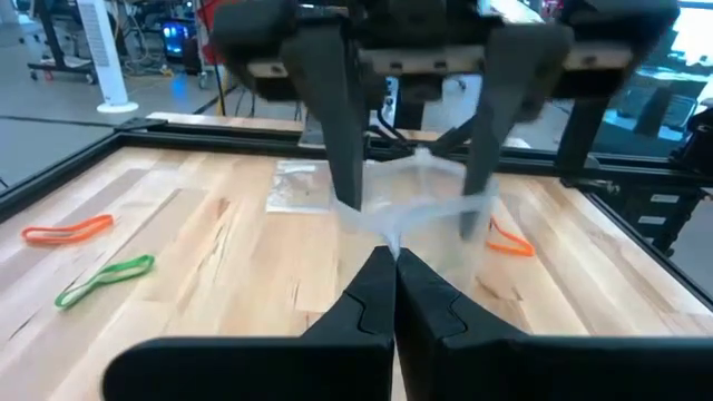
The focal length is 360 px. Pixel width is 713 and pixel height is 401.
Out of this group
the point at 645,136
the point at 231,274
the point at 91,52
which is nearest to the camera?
the point at 231,274

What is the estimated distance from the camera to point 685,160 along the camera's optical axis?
60.6 centimetres

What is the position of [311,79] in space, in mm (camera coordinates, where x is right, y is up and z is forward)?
(-20, 52, 151)

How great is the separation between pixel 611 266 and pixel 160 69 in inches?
169.52

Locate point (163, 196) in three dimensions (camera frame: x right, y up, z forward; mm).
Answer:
(-248, 10, 454)

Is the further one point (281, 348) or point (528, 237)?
point (528, 237)

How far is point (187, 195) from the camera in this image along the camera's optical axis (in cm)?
46.1

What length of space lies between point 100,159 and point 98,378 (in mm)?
397

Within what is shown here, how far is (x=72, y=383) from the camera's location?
9.39 inches

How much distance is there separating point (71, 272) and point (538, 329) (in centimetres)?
42.2

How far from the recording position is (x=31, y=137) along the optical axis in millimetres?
2375

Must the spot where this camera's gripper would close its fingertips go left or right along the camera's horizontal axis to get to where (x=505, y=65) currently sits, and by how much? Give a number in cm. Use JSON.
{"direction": "right", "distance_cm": 4.5}

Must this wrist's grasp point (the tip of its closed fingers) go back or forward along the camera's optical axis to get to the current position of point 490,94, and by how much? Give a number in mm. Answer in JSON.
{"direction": "forward", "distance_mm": 30}

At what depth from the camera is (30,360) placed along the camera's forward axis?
0.825 feet

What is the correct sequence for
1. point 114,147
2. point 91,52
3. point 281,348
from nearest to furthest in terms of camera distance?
point 281,348
point 114,147
point 91,52

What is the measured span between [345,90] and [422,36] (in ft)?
0.14

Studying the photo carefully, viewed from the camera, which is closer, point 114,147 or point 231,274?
point 231,274

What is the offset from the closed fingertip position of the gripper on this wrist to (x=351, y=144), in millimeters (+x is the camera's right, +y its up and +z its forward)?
(-13, 43, 38)

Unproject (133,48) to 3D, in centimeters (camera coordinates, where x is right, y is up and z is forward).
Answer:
(-232.2, 159.8, 366.5)

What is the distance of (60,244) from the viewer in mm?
360

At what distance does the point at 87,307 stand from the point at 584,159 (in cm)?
66.5

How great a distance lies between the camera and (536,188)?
0.56 meters

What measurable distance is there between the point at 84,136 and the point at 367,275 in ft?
10.13

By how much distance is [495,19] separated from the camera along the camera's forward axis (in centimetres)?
14.5

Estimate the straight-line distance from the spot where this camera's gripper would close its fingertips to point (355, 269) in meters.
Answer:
0.26

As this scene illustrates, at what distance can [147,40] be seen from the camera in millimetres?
3703

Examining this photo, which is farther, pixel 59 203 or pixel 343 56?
pixel 59 203
